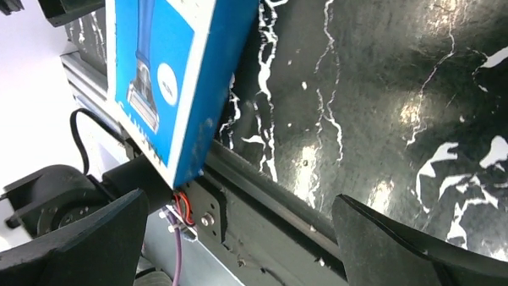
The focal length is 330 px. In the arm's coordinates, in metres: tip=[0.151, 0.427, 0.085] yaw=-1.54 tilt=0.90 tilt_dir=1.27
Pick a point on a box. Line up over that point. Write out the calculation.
Box: at (182, 9)
Where the gripper would land: (333, 146)
Offset right in the image ≈ -0.081 m
Offset up in the image ≈ 0.066 m
Image right, in the arm's axes = (cos(yaw), sin(yaw)) = (cos(-1.54), sin(-1.54)) = (0.031, -1.000)
Image up, in the arm's axes = (-sin(yaw), cos(yaw)) = (1.000, 0.031)
Move = offset right * image right + offset up * image up = -0.081 * (0.031, -1.000) + 0.066 * (1.000, 0.031) = (0.063, 0.083) m
Goal = tip + move = (0.151, 0.427) + (0.063, 0.083) = (0.214, 0.510) m
Length of the move = sqrt(0.063^2 + 0.083^2) = 0.104 m
Lined up before moving (within 0.02 m)? 0.104 >= 0.02, so no
